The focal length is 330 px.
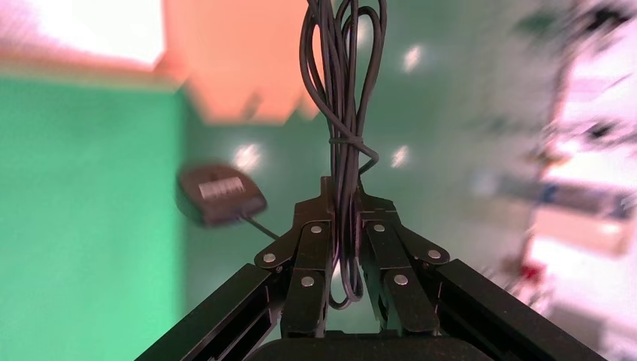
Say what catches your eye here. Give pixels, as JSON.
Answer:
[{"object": "box", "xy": [226, 68]}]

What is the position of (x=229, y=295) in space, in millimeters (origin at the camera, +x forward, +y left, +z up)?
(86, 24, -29)

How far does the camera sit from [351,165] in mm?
133

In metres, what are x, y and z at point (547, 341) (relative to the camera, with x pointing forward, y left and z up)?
(0.071, -0.050, -0.035)

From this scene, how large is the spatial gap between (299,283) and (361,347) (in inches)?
1.06

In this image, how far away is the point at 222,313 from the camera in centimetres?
8.0

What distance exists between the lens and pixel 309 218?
124 mm

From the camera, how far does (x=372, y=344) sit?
0.067 meters

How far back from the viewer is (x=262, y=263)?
0.326 feet

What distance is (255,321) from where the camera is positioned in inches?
3.58

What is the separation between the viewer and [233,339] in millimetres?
85

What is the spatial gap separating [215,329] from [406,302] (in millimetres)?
46

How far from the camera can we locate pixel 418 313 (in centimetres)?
7.8
